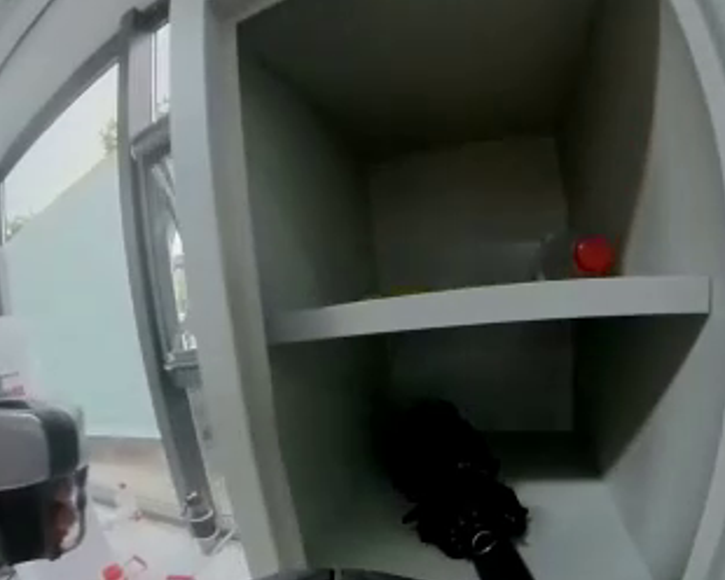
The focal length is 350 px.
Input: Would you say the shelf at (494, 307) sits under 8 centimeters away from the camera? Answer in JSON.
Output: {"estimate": false}
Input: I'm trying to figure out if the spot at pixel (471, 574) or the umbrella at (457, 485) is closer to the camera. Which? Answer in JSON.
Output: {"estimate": "spot at pixel (471, 574)"}
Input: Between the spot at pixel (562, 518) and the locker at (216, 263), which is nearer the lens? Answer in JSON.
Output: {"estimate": "locker at (216, 263)"}
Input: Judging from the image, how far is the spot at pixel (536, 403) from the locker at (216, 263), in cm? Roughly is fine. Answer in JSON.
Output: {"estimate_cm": 50}
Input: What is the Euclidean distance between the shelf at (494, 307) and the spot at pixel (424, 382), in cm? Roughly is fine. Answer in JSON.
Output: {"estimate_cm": 38}
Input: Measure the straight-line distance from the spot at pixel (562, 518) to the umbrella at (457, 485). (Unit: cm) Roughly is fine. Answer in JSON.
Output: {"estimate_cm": 12}
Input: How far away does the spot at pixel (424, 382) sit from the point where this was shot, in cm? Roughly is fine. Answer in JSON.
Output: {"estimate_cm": 55}
